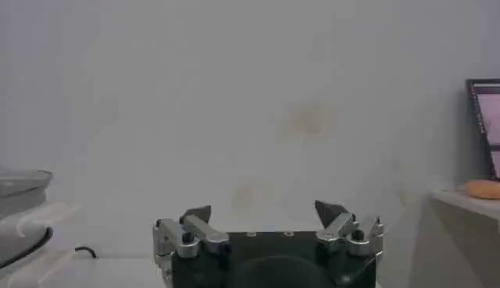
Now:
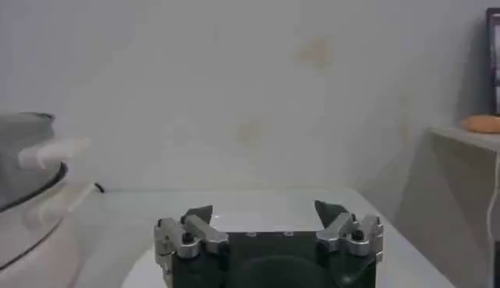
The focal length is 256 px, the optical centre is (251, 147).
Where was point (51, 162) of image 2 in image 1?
[32, 228]
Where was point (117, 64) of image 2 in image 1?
[122, 132]
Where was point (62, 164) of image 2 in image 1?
[48, 229]
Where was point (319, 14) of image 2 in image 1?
[307, 87]
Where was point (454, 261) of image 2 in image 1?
out of view
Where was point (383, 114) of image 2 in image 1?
[380, 179]
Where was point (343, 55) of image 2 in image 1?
[333, 123]
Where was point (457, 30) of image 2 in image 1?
[441, 100]
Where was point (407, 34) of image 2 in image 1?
[393, 103]
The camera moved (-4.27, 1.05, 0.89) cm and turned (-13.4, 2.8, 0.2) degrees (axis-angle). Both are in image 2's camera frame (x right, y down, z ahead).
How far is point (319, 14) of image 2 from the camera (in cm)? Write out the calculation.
Match in image 1: (307, 87)
Lens distortion: small
With the camera's turn undone = (307, 87) rotated by (13.4, -2.8, -0.2) degrees = (298, 20)
Shift in x = 298 − 319 = -21 px
Pixels from centre = 298 − 251 = 47 px
Depth = (focal length × move right − pixels from centre × move ahead) ÷ shift = (256 × (-4.27) − 47 × 0.89) ÷ (-21) = (-1093.12 − 41.83) ÷ (-21) = -1134.95 ÷ (-21) = 54.0 cm
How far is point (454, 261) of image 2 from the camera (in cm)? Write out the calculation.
Match in image 1: out of view, so can't triangulate
Depth ≈ 72.7 cm
